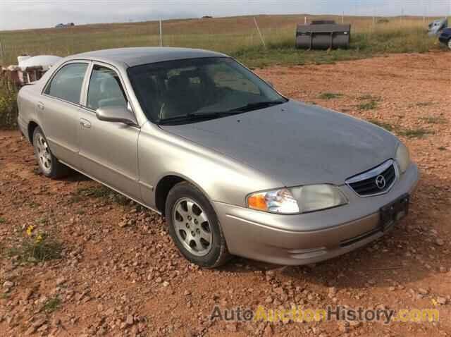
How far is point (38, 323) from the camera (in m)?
2.895
